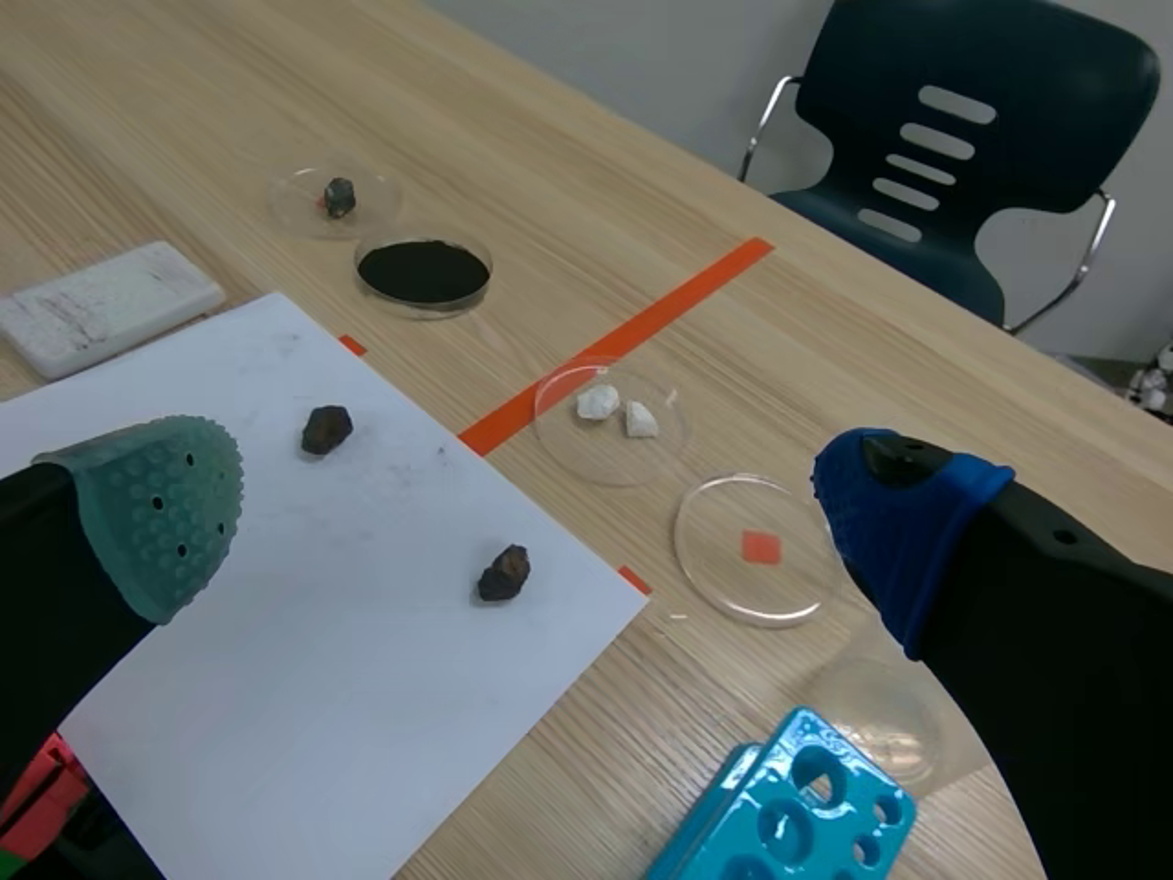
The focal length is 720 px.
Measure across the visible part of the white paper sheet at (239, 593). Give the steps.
Real size ≈ 21.4 cm
Opposite edges: (82, 762), (415, 406)
Apparent size = sqrt((415 - 82)^2 + (762 - 406)^2) = 487 px
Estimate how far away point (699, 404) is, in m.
0.445
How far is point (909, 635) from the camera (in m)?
0.095
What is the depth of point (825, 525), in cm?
40.2
